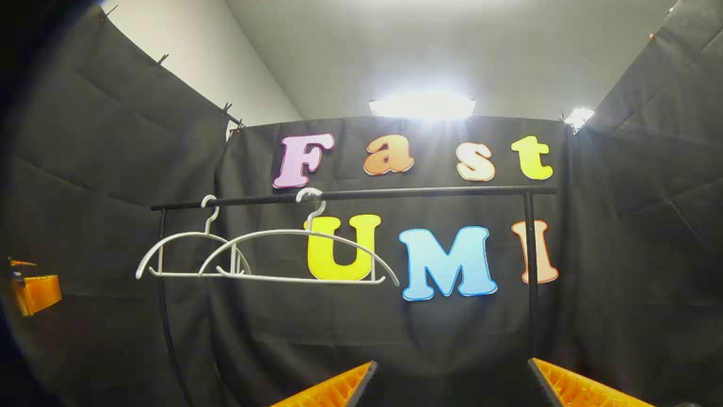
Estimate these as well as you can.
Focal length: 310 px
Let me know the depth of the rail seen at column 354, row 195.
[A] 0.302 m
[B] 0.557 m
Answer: [B]
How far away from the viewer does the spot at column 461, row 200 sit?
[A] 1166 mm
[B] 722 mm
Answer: [A]
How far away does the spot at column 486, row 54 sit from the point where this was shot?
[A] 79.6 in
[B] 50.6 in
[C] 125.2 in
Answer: [A]
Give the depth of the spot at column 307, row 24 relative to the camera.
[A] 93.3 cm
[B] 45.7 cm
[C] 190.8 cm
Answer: [C]
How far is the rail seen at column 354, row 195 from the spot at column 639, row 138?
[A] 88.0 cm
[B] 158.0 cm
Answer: [A]
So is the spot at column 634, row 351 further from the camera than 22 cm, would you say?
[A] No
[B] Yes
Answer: [B]
